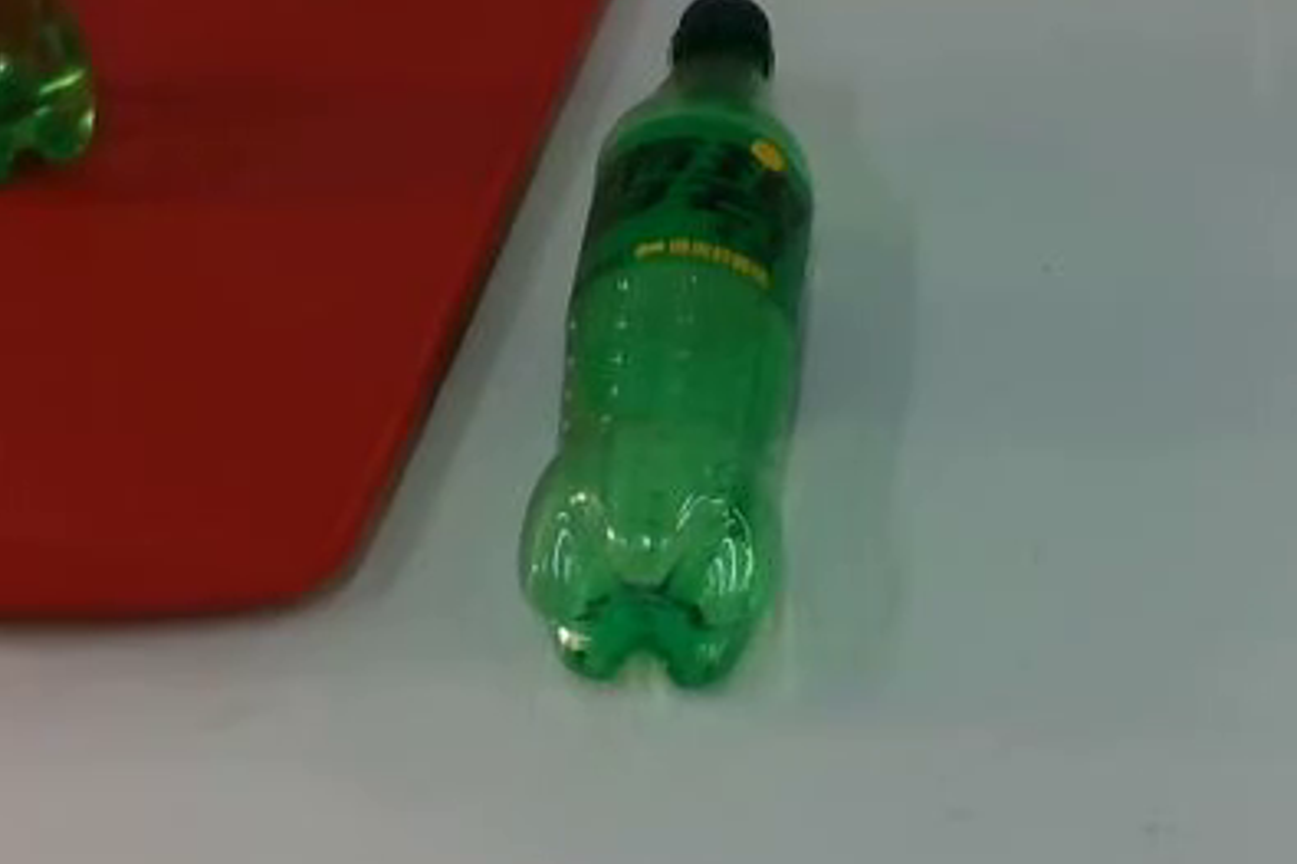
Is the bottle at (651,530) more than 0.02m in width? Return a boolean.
true
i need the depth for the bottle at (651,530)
462mm
